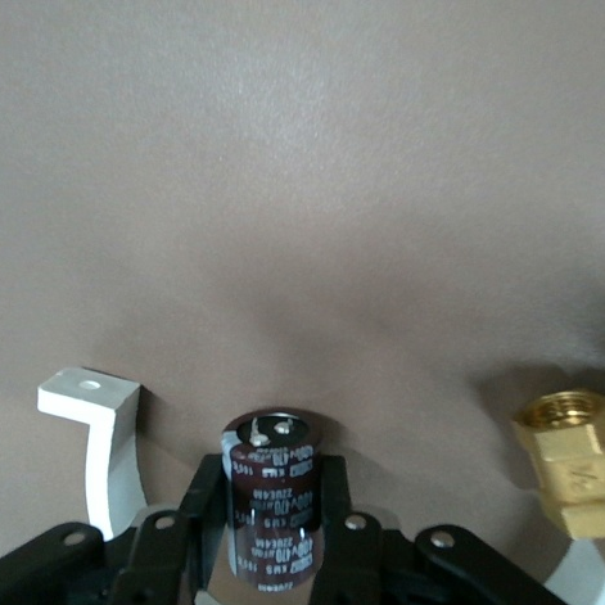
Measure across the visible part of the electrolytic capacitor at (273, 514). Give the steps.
True size ≈ 5.2 cm
Edge pixels: (268, 410), (278, 591)
Apparent size = √((278 - 268)² + (591 - 410)²) = 181 px
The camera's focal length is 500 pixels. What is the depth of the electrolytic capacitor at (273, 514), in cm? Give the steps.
Depth = focal length · true size / apparent size = 500 · 5.2 / 181 = 14.4 cm
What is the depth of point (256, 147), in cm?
15.0
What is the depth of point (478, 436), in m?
0.157
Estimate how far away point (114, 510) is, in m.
0.159
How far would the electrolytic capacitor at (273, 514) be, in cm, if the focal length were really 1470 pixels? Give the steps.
Depth = focal length · true size / apparent size = 1470 · 5.2 / 181 = 42.2 cm
